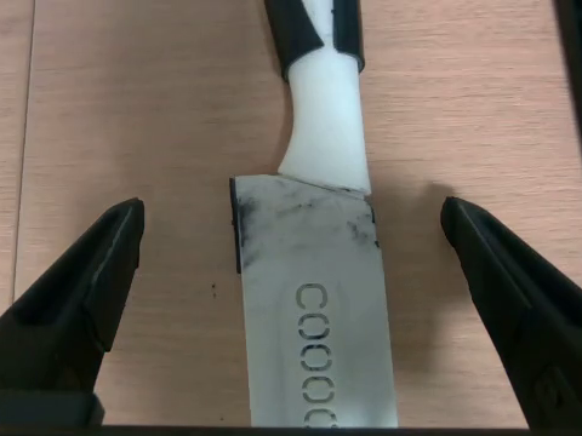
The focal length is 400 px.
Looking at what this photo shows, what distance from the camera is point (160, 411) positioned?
0.131 metres

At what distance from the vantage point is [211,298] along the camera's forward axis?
13.9 centimetres

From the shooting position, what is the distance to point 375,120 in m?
0.155

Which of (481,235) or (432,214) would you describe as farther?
(432,214)

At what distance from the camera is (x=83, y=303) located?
0.268ft

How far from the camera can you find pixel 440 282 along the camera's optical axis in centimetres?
14.3

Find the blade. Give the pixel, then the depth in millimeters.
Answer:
(312, 316), 122 millimeters

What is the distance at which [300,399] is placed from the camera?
0.392ft

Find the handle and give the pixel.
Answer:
(323, 109)

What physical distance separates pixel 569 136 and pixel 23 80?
215mm

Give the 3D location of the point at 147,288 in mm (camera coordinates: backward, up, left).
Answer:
(-138, -25, 51)

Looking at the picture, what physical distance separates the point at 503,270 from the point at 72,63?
16.9 centimetres

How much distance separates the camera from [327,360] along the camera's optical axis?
12.1cm

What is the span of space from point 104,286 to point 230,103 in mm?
89

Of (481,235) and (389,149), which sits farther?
(389,149)

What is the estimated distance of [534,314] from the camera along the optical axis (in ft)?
0.285

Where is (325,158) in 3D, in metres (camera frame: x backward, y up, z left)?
(-0.133, 0.020, -0.011)
